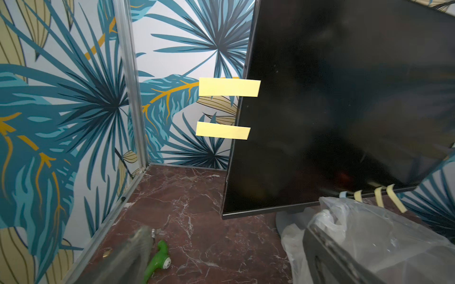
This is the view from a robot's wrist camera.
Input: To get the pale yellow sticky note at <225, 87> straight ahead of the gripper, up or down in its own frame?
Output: Up.
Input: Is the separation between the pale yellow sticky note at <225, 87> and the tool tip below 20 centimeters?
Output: Yes.
